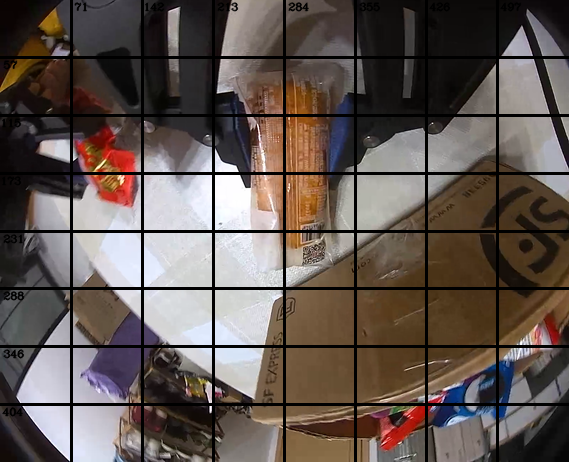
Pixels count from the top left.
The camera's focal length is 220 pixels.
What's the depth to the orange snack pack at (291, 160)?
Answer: 9.7 centimeters.
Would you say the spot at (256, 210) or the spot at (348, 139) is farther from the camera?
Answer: The spot at (256, 210).
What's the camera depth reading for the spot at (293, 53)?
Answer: 9.3 centimeters.
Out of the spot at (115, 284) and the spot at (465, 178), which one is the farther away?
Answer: The spot at (115, 284).
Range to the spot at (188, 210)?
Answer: 14.9 centimeters.
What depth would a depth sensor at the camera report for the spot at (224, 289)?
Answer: 18.7 centimeters.
